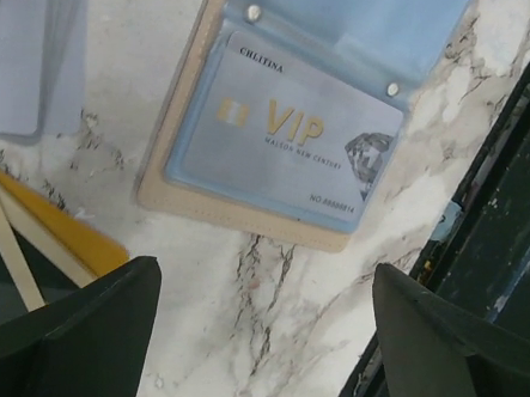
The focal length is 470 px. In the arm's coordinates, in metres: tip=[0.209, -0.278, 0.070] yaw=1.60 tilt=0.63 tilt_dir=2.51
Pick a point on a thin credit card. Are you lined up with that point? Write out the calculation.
Thin credit card: pixel (282, 139)
Where the gripper would land if lowered straight down: (214, 218)
Offset right in the picture ≈ 0.028 m
Offset up in the picture ≈ 0.032 m
Picture right, in the arm's axes = (cos(yaw), sin(yaw)) = (cos(1.60), sin(1.60)) = (-0.029, 1.000)
Picture up, in the arm's axes = (-sin(yaw), cos(yaw)) = (-1.000, -0.029)
Move = offset right × picture right + offset up × picture up = 0.028 × (-0.029, 1.000) + 0.032 × (-1.000, -0.029) = (-0.033, 0.027) m
Target = tip + move = (0.209, -0.278) + (-0.033, 0.027) = (0.176, -0.251) m
Length of the move = √((-0.033)² + 0.027²) = 0.043 m
Lined up (within 0.02 m)? 0.043 ≥ 0.02, so no
